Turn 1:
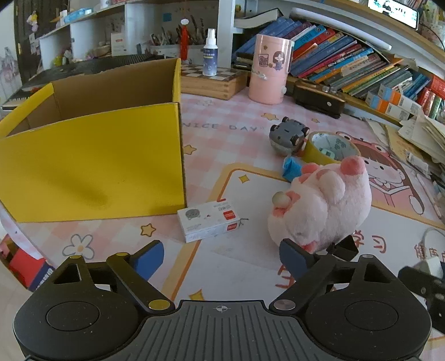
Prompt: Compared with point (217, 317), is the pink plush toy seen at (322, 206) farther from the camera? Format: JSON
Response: {"estimate": true}

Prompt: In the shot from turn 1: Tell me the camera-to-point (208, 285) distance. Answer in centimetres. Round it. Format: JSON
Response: {"estimate_cm": 16}

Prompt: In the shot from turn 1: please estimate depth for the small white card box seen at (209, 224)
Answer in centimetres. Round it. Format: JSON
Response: {"estimate_cm": 19}

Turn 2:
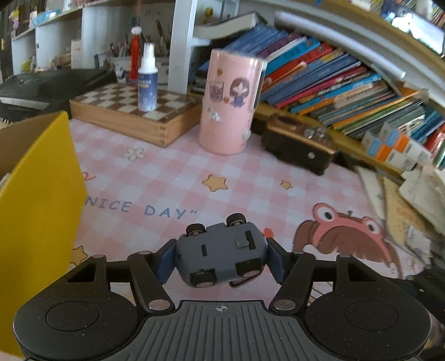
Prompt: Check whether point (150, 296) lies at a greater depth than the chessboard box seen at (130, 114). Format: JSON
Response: {"estimate": false}

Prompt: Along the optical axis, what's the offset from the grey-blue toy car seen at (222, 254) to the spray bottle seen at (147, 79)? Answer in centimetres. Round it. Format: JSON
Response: {"estimate_cm": 18}

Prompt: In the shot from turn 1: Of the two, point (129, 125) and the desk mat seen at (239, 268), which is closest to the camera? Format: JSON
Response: {"estimate": "point (129, 125)"}

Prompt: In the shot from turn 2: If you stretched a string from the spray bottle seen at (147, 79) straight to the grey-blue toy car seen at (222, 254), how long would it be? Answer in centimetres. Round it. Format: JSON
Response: {"estimate_cm": 30}

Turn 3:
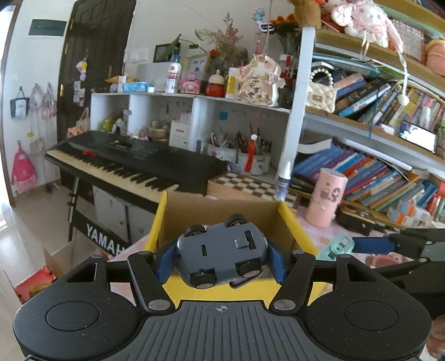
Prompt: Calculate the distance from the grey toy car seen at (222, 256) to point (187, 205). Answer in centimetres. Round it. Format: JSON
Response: {"estimate_cm": 29}

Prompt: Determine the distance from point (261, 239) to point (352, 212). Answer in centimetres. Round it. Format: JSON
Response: {"estimate_cm": 60}

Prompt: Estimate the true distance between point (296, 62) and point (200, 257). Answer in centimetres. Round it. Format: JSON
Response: {"estimate_cm": 74}

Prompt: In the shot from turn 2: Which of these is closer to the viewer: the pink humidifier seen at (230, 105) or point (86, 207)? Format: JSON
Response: {"estimate": "point (86, 207)"}

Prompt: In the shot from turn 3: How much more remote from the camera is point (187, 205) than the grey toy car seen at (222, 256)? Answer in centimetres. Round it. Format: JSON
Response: {"estimate_cm": 28}

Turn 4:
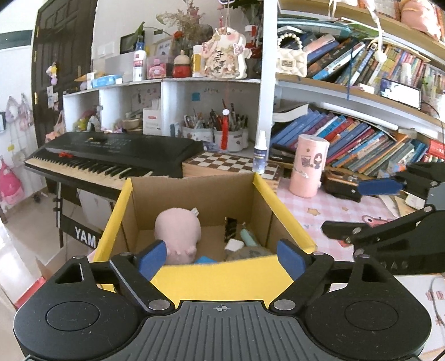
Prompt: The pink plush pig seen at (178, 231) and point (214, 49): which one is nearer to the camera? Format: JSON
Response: {"estimate": "pink plush pig seen at (178, 231)"}

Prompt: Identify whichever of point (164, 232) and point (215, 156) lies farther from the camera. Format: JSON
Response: {"estimate": "point (215, 156)"}

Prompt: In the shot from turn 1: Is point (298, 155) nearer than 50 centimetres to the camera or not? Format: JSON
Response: {"estimate": true}

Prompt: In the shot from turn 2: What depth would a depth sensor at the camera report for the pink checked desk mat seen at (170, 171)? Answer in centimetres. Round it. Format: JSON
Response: {"estimate_cm": 30}

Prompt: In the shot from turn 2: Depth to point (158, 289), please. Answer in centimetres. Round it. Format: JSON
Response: {"estimate_cm": 7}

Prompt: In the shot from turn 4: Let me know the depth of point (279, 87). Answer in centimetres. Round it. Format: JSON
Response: {"estimate_cm": 83}

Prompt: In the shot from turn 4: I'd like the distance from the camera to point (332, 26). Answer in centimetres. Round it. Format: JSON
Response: {"estimate_cm": 45}

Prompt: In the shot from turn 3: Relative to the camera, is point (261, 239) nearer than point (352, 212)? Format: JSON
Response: {"estimate": true}

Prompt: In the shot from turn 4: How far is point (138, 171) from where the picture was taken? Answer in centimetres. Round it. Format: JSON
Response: {"estimate_cm": 63}

